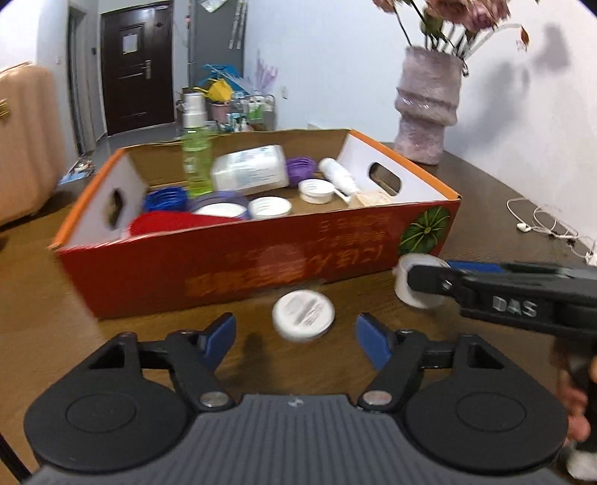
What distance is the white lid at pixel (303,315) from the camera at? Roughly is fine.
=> 0.2 m
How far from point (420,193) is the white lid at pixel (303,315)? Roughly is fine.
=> 0.2 m
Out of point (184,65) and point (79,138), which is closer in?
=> Point (79,138)
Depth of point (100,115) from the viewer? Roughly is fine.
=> 3.2 m
